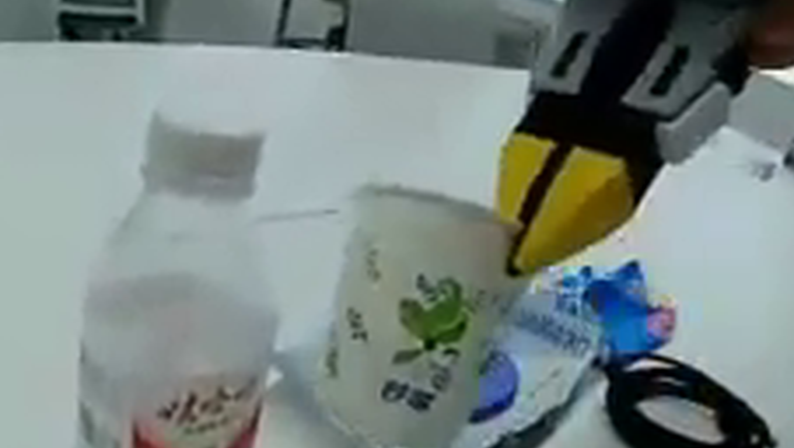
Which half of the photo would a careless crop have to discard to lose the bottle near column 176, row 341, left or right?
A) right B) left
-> B
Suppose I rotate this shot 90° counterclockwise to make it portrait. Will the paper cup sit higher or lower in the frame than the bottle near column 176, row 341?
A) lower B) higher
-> B
